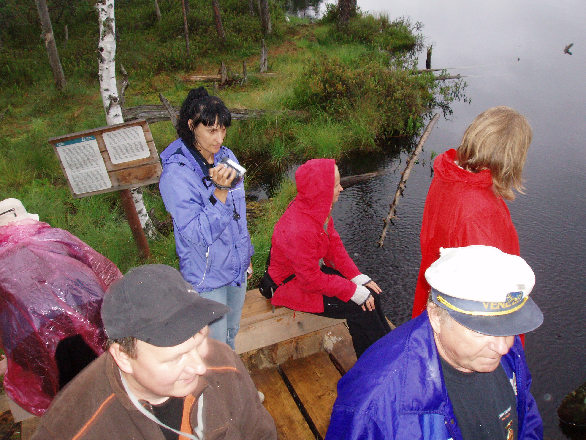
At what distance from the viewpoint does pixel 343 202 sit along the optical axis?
6.29 m

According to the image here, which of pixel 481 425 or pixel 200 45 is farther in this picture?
pixel 200 45

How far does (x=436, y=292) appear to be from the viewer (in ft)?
4.49

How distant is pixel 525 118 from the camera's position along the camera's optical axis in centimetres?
202

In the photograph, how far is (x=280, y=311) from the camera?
2.73 metres

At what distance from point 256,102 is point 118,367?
8643 mm

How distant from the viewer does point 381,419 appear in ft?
4.24

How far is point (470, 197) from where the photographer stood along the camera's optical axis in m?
2.00

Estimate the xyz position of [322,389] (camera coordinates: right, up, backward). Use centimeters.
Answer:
(21, -118, -256)

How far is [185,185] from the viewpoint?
210 cm

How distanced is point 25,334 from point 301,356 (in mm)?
1817

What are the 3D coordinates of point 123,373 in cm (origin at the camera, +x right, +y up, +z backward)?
(-58, -52, -125)

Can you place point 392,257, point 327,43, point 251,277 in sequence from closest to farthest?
point 251,277 → point 392,257 → point 327,43

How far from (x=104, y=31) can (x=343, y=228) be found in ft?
12.8

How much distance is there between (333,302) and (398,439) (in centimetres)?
128

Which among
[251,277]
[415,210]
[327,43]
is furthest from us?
[327,43]

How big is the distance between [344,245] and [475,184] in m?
3.41

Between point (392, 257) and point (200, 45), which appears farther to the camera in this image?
point (200, 45)

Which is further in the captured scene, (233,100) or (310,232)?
(233,100)

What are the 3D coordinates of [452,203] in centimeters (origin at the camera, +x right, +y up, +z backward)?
(90, 10, -207)

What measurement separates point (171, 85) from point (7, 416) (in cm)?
1152

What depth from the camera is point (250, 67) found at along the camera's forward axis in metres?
13.9

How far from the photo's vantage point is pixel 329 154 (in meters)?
7.69
